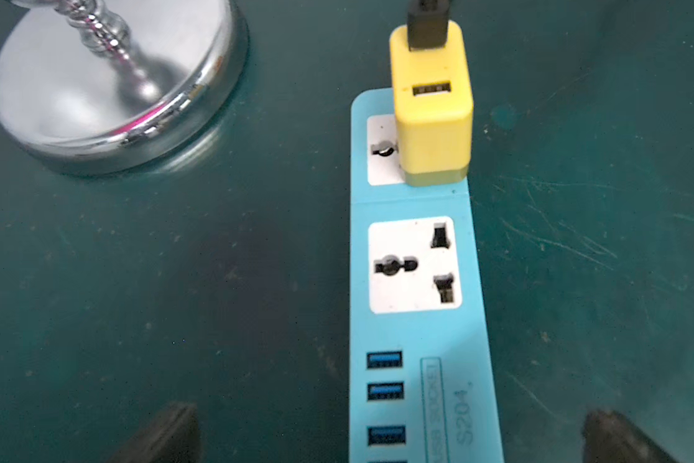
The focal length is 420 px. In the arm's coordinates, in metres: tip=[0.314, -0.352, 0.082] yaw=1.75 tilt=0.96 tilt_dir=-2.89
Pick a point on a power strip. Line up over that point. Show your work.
Power strip: at (421, 351)
Spot straight below the gripper: (406, 434)
Gap right in the picture ≈ 0.005 m
Gap up in the picture ≈ 0.023 m
Picture right, in the arm's axes = (cos(yaw), sin(yaw)) = (cos(1.75), sin(1.75)) = (-0.178, 0.984)
Picture up, in the arm's axes = (-sin(yaw), cos(yaw)) = (-0.984, -0.178)
Move = gap right · picture right + gap up · picture up = 0.005 · (-0.178, 0.984) + 0.023 · (-0.984, -0.178) = (-0.024, 0.001) m
Goal = tip + move = (0.314, -0.352) + (-0.024, 0.001) = (0.290, -0.351) m
Distance to move = √((-0.024)² + 0.001²) = 0.024 m
Lined up before moving (within 0.02 m)? 0.024 ≥ 0.02, so no
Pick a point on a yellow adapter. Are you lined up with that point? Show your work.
Yellow adapter: at (431, 105)
Spot straight below the gripper: (406, 434)
Gap right in the picture ≈ 0.013 m
Gap up in the picture ≈ 0.086 m
Picture right, in the arm's axes = (cos(yaw), sin(yaw)) = (cos(1.75), sin(1.75)) = (-0.178, 0.984)
Picture up, in the arm's axes = (-sin(yaw), cos(yaw)) = (-0.984, -0.178)
Move = gap right · picture right + gap up · picture up = 0.013 · (-0.178, 0.984) + 0.086 · (-0.984, -0.178) = (-0.087, -0.003) m
Goal = tip + move = (0.314, -0.352) + (-0.087, -0.003) = (0.227, -0.355) m
Distance to move = √((-0.087)² + (-0.003)²) = 0.087 m
Lined up (within 0.02 m)? 0.087 ≥ 0.02, so no
